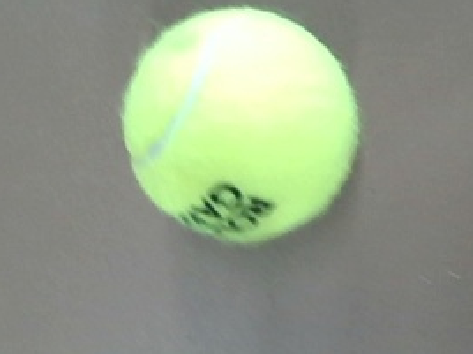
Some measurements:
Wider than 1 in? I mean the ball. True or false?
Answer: True
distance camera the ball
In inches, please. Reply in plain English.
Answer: It's 6.8 in away.
